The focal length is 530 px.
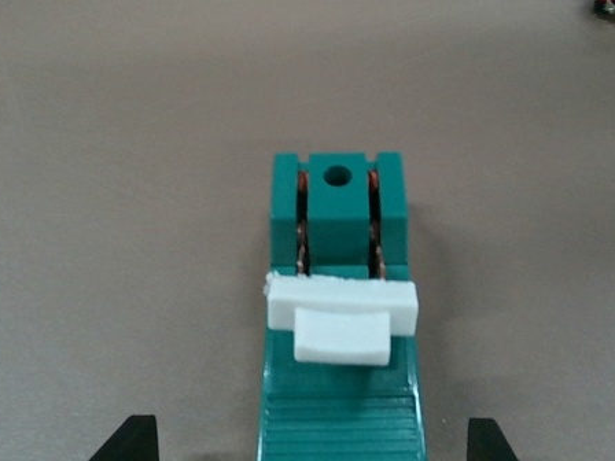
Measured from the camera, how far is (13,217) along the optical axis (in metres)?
0.223

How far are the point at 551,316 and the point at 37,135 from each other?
0.233m

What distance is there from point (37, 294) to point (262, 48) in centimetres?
16.4

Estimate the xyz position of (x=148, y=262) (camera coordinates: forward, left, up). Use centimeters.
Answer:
(20.6, 6.0, -1.2)

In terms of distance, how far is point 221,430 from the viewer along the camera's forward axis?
0.166 meters

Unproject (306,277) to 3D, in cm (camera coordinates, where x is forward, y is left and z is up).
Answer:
(13.7, 0.0, -1.2)

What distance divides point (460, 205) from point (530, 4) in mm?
162

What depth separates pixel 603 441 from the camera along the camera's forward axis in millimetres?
155

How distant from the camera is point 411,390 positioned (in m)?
0.138

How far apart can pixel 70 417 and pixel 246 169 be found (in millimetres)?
116

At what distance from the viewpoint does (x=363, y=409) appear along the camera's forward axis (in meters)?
0.136

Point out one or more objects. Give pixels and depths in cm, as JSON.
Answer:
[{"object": "switch", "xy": [342, 432], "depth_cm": 13.3}]

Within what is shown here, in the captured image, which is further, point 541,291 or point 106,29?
point 106,29

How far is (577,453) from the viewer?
0.503ft

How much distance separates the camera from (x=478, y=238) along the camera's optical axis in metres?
0.204

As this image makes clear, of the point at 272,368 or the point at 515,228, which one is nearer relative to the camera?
the point at 272,368

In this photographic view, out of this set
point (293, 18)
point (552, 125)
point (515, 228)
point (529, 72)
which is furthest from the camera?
point (293, 18)

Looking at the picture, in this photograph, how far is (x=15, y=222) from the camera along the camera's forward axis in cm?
22.2
